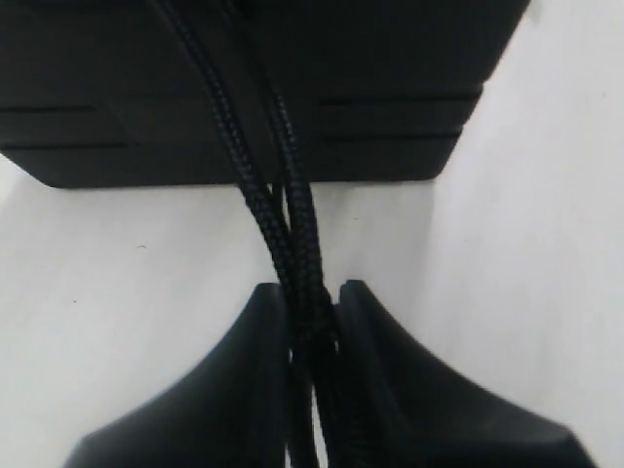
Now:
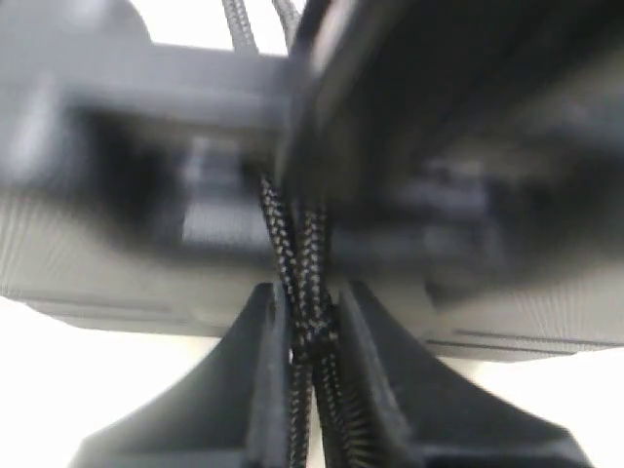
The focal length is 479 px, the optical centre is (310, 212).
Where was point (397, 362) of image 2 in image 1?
on the gripper
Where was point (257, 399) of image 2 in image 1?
on the gripper
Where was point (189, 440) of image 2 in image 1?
on the gripper
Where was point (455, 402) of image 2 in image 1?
on the gripper
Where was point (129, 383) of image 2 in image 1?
[107, 261]
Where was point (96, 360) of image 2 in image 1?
[75, 250]
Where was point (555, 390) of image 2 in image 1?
[459, 179]
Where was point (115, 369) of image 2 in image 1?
[93, 253]
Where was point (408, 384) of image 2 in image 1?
on the gripper
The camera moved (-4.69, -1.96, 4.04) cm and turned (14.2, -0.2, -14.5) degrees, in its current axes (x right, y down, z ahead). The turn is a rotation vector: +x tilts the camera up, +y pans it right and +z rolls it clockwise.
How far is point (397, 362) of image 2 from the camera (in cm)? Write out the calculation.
In image 1: it moves with the camera, so can't triangulate
Depth ~ 7.7 cm
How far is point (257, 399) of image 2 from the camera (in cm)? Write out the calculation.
In image 1: it moves with the camera, so can't triangulate
Depth ~ 6.7 cm
